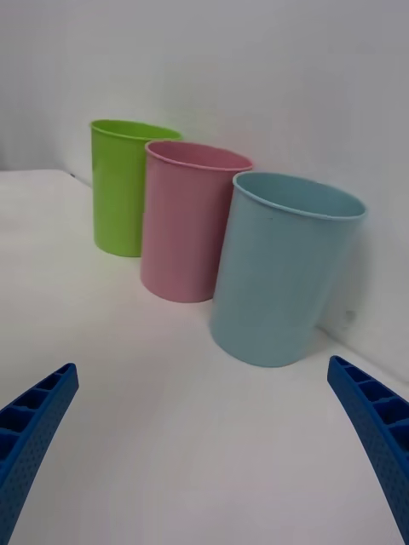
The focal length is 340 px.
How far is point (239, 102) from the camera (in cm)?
53.3
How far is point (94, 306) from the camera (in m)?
0.51
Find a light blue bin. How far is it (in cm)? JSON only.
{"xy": [285, 273], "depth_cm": 37.5}
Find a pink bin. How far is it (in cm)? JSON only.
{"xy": [189, 226], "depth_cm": 47.7}
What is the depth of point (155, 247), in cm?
52.1
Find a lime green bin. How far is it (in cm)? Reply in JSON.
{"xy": [128, 187], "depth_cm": 57.5}
